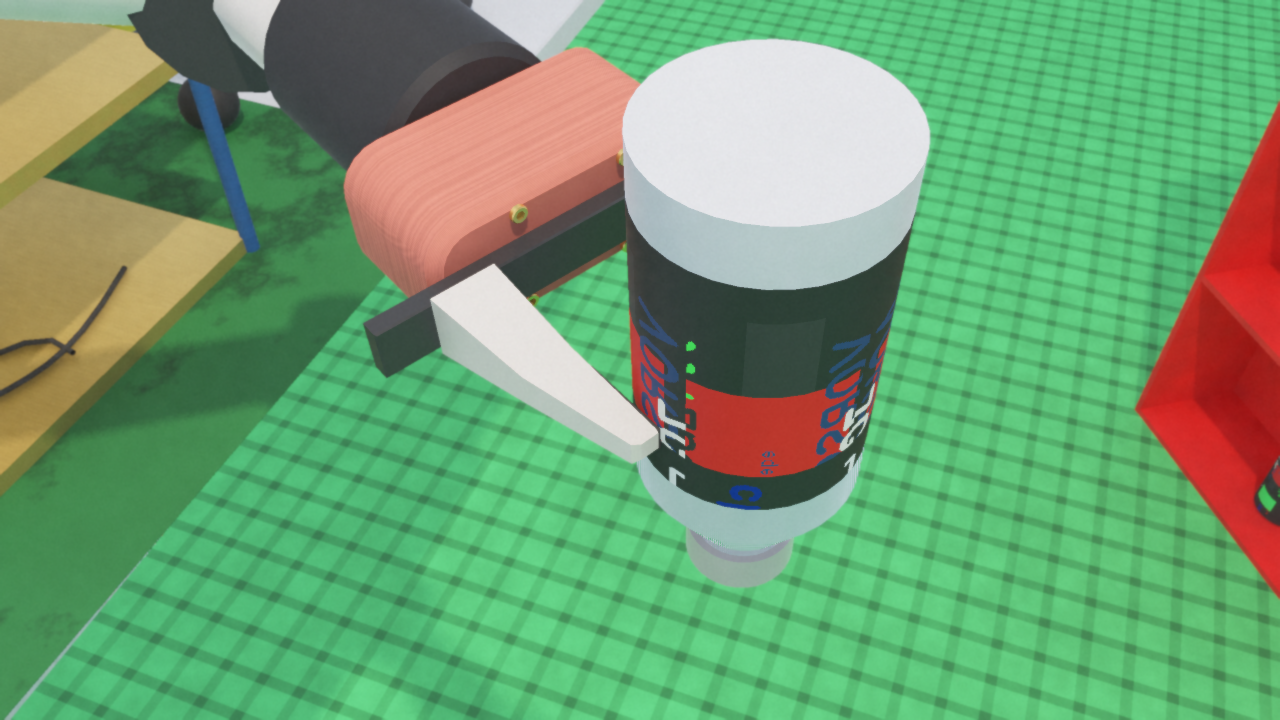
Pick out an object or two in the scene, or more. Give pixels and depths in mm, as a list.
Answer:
- bottle (763, 284): 197 mm

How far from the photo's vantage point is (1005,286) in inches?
79.32

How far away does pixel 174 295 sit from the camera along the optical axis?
0.725 metres

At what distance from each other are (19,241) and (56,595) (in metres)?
0.303

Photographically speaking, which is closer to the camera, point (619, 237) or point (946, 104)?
point (619, 237)

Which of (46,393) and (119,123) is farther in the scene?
(119,123)

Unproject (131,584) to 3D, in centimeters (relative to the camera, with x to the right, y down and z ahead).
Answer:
(-71.9, 31.8, 156.9)

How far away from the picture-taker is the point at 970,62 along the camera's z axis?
2.564 metres

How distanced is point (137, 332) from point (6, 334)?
82 millimetres

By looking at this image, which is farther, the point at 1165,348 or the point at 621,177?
the point at 1165,348

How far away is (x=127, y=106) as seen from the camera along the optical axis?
0.636 metres

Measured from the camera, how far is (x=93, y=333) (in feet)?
2.297

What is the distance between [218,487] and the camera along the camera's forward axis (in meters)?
1.691

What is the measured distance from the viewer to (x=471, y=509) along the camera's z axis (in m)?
1.661

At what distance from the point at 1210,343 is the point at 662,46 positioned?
1.420 meters

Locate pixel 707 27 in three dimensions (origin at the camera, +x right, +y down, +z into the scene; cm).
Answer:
(16.3, -80.3, 267.9)

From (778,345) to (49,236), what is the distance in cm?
71.4

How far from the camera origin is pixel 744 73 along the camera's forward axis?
0.216 m
